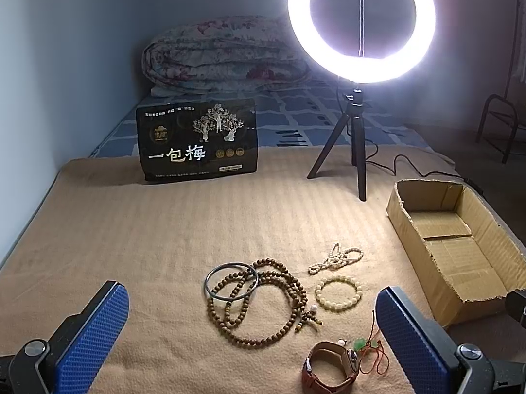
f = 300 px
- Considering only the image's vertical axis, to reach the black package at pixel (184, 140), which way does the wristwatch need to move?
1: down
2: up
- 2: up
- Does the width of the black package exceed 10 in?
1: No
2: Yes
- 1: No
- Moving the black package toward the wristwatch: is that a move to the left or to the right in this view?
1: left
2: right
- 2: right
- which way does the cardboard box at pixel (465, 259) move in the image to get to the black package, up or down?
1: up
2: down
- 1: up
- Would a person carrying the cardboard box at pixel (465, 259) over to the wristwatch have to move it toward the right or the left side of the photo?
1: right
2: left
- 2: left
